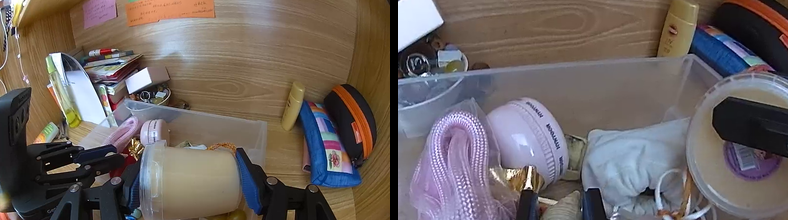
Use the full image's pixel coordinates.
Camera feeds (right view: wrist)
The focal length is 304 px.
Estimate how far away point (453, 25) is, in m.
0.279
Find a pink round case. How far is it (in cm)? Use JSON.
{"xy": [530, 139], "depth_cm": 17.5}
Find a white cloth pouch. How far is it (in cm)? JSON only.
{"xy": [627, 154], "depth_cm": 17.8}
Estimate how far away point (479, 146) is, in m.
0.163
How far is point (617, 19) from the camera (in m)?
0.356
